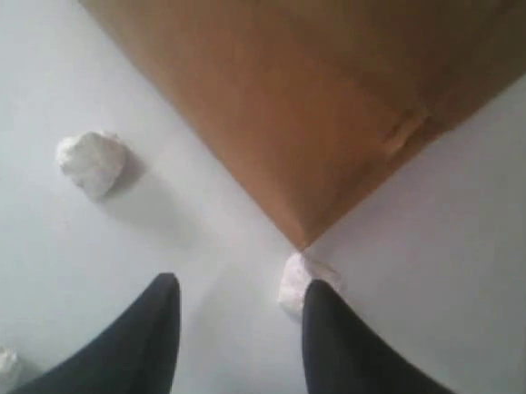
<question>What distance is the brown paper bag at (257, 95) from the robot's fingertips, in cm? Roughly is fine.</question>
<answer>6</answer>
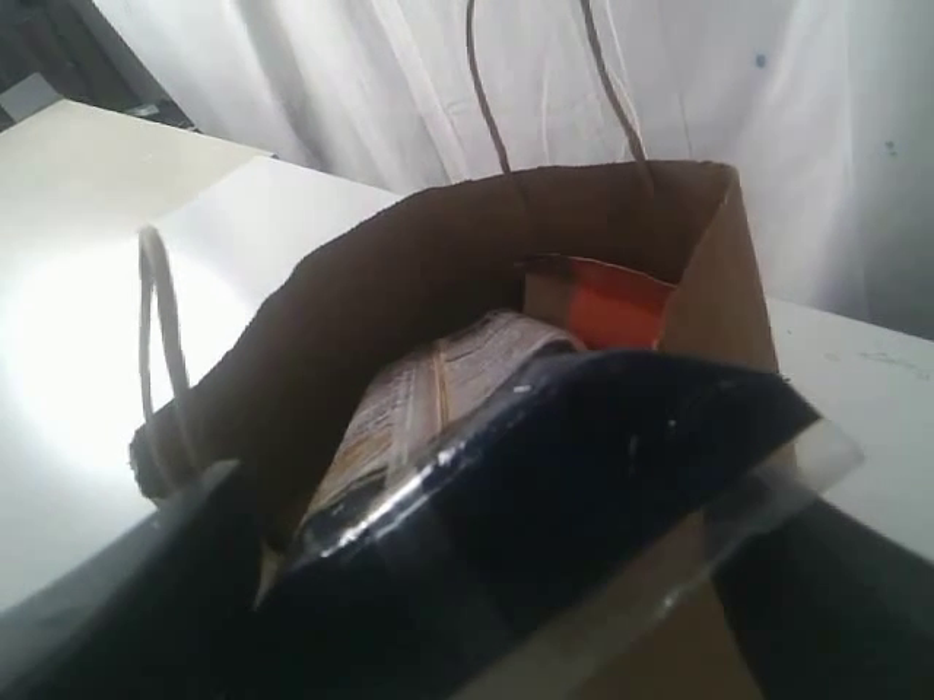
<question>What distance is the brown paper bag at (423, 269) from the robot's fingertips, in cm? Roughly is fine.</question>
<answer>27</answer>
